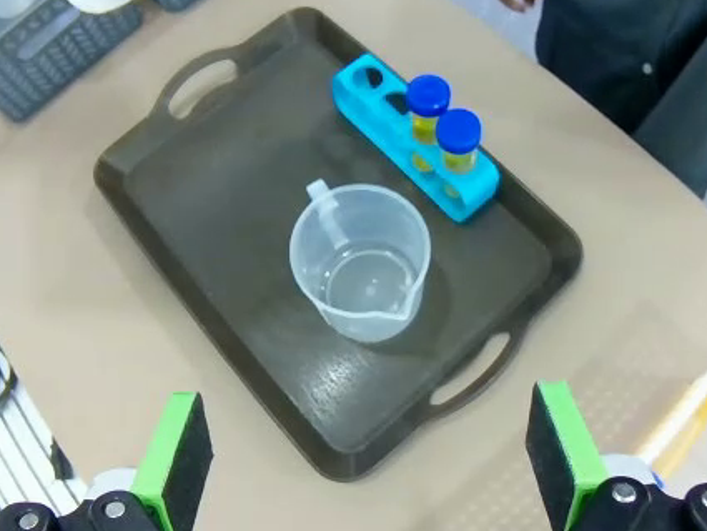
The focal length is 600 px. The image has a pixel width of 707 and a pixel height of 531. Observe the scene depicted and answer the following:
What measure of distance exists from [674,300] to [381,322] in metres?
0.27

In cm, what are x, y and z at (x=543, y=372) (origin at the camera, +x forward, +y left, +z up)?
(48.1, -15.7, -9.0)

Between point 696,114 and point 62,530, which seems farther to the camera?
point 696,114

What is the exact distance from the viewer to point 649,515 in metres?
0.10

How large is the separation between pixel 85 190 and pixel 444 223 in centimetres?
36.5

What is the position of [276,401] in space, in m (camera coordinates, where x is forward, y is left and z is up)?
(0.478, 0.062, -0.110)

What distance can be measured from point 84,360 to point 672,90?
0.64m

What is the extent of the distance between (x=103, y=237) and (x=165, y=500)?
19.71 inches

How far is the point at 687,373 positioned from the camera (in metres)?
0.46

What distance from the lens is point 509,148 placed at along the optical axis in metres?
0.55

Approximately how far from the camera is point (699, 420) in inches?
17.13

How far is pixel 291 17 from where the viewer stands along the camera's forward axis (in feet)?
1.95

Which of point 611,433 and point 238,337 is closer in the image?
point 611,433

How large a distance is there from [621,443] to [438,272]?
0.21 metres

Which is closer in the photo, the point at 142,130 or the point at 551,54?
the point at 142,130

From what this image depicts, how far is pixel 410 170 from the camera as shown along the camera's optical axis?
53.1 centimetres

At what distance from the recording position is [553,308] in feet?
1.63

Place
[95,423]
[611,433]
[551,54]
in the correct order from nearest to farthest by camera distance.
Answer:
[611,433], [95,423], [551,54]

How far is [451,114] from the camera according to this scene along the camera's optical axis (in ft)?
1.41

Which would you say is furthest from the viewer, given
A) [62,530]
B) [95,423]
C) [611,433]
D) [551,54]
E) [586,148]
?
[551,54]

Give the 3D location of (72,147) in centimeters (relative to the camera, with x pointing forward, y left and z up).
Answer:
(60.0, 30.7, 12.5)

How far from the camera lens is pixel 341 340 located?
503 mm

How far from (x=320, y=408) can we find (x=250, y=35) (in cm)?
37.6
